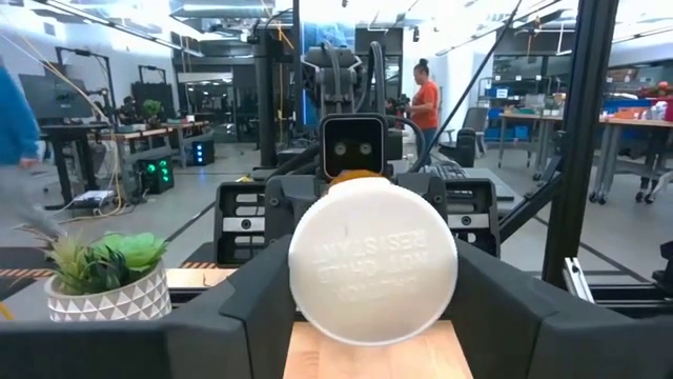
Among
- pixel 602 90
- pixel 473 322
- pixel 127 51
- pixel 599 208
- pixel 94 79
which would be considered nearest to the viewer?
pixel 473 322

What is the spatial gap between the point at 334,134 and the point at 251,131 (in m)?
5.769

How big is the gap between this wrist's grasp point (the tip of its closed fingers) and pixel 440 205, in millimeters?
107

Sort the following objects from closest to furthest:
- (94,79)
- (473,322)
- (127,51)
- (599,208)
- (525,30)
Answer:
(473,322), (599,208), (94,79), (127,51), (525,30)

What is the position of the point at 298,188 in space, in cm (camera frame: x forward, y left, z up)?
(19.9, 2.4, 0.2)

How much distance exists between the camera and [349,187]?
0.089 meters

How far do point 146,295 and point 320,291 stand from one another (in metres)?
0.427

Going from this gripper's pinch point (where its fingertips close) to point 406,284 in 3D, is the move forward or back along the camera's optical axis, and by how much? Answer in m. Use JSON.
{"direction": "back", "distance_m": 0.023}

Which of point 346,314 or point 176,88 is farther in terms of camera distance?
point 176,88

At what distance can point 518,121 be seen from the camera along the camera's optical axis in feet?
17.547

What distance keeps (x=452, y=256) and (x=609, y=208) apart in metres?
4.725

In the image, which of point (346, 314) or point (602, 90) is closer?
point (346, 314)

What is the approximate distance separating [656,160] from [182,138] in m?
6.223

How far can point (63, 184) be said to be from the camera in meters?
3.585

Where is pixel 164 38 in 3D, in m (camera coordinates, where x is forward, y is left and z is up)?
(5.308, 2.748, 2.422)

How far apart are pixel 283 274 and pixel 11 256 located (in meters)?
3.791

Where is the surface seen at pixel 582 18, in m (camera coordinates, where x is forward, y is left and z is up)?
(0.445, -0.321, 0.230)

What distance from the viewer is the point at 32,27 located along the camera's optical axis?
413.4cm

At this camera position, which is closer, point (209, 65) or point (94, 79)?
point (94, 79)

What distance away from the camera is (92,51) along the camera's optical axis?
4465 millimetres

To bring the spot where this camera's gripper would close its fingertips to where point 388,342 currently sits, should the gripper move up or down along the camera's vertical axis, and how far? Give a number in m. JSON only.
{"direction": "down", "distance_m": 0.019}

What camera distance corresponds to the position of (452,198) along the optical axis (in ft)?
0.748

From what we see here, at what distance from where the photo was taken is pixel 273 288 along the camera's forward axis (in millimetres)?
77

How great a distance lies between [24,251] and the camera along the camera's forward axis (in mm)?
2832

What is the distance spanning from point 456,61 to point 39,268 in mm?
5635

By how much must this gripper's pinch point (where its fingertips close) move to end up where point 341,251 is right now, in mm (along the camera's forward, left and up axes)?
(-23, 10, 4)

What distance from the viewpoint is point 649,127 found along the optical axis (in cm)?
356.6
